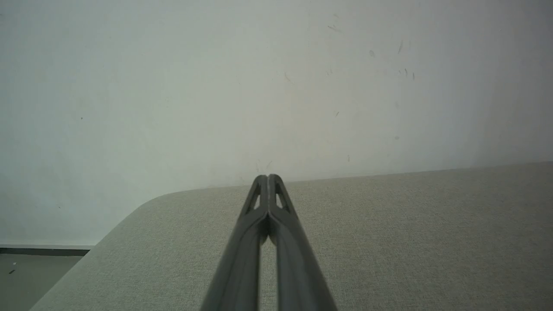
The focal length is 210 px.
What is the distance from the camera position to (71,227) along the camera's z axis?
0.751 metres

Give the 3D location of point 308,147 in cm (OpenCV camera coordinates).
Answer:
(8.8, -0.7, 57.0)

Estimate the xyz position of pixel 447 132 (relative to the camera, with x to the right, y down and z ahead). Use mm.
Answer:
(440, -45, 529)

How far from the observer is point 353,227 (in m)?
0.310

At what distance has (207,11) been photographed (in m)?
0.452

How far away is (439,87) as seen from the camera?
0.485 metres

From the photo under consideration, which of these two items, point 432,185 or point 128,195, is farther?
point 128,195

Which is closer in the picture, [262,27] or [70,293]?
[70,293]

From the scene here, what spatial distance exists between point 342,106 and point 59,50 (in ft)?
2.351

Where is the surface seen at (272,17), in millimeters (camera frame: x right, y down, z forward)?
(-6, -285, 450)

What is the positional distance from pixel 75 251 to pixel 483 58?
142.1 cm

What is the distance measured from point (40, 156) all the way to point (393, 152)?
1052 mm

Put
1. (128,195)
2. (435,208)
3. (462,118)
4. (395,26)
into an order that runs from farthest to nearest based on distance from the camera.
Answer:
(128,195), (462,118), (395,26), (435,208)

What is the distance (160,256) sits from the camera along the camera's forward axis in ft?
1.064

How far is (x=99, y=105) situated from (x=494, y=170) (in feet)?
2.995

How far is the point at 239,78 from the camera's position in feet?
1.660

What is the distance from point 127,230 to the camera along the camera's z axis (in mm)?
409

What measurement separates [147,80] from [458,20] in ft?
2.360

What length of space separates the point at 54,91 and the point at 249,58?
54.2cm

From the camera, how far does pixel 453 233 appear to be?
0.871 feet

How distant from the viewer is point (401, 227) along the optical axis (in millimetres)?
292

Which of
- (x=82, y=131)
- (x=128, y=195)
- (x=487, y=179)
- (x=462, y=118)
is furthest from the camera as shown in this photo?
(x=128, y=195)

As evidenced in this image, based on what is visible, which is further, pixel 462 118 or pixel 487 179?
pixel 462 118
